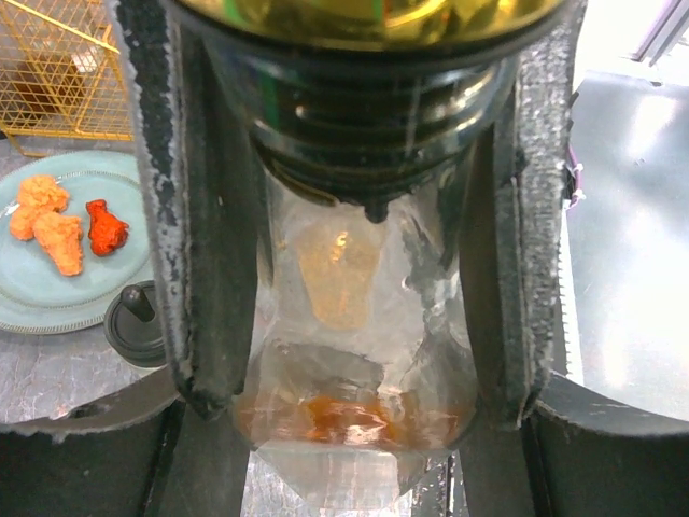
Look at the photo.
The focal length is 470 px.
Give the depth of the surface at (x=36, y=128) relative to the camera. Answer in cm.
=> 54.9 cm
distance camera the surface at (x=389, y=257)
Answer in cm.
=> 7.4 cm
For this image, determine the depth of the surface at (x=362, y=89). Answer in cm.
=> 4.7 cm
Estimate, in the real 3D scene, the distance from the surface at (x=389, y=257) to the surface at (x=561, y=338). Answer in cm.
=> 45.8 cm
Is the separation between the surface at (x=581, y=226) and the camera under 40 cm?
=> no
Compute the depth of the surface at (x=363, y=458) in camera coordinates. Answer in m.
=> 0.095 m
